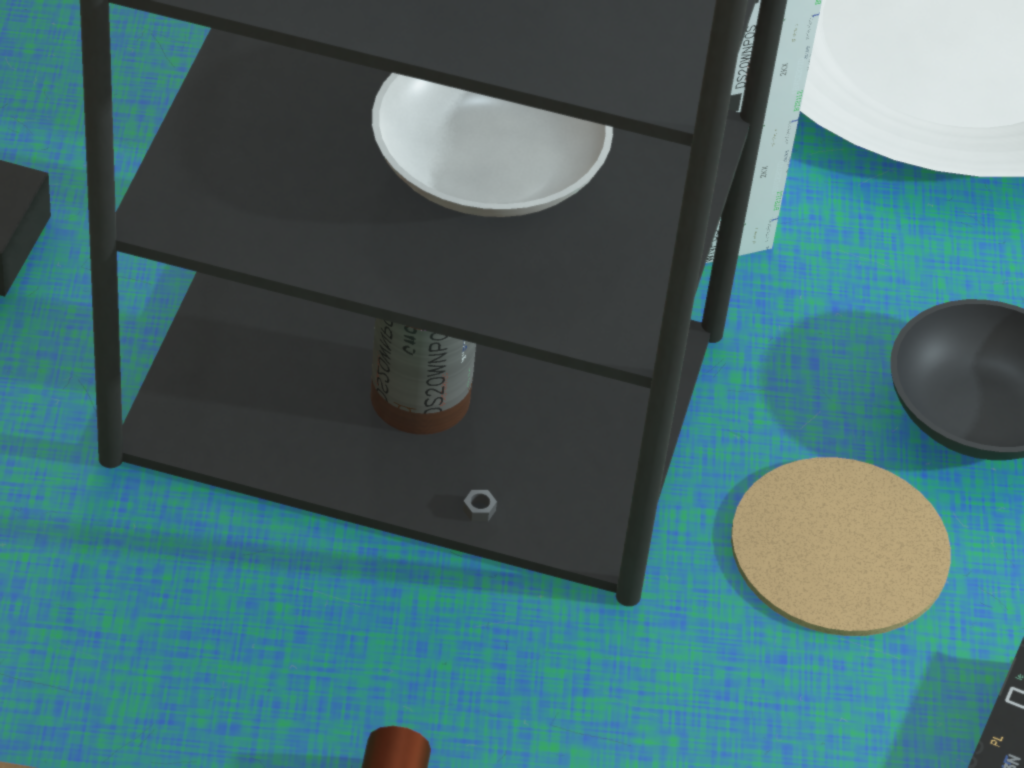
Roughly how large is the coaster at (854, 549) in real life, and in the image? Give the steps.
Physical size ~ 9.9 cm
Edge pixels: (734, 517), (947, 575)
Apparent size = sqrt((947 - 734)**2 + (575 - 517)**2) = 221 px
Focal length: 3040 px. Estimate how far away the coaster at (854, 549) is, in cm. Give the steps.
Depth = focal length * physical size / apparent size = 3040 * 9.9 / 221 = 136.2 cm
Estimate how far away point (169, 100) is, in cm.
152.7
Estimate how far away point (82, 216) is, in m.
1.469
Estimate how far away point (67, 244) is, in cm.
145.7
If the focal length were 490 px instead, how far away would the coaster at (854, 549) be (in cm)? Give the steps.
Depth = focal length * physical size / apparent size = 490 * 9.9 / 221 = 22.0 cm
